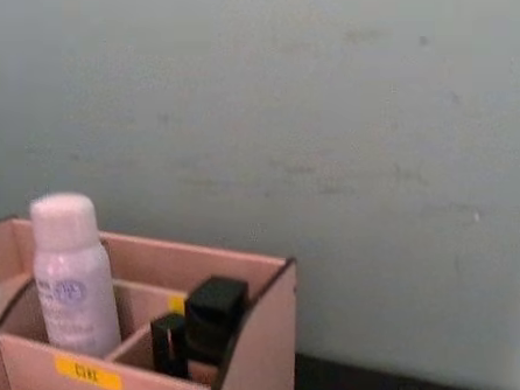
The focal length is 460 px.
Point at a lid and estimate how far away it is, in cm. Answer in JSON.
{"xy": [64, 218], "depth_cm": 26.3}
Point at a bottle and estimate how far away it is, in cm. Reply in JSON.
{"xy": [71, 260], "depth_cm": 27.1}
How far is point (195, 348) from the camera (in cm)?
26.5
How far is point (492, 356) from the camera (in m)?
0.407
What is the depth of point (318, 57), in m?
0.364
